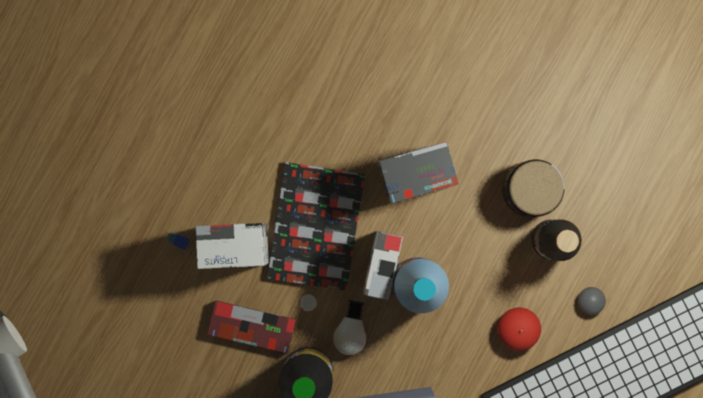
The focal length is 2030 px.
the box at (418, 172) z distance from camera: 2.86 metres
camera-to-bottle at (307, 374) distance: 2.79 metres
estimated 3D distance, the coin at (307, 303) to the jar at (533, 188): 0.39 metres
depth reading for the coin at (307, 303): 3.03 metres
measured depth of the point at (681, 324): 3.02 metres
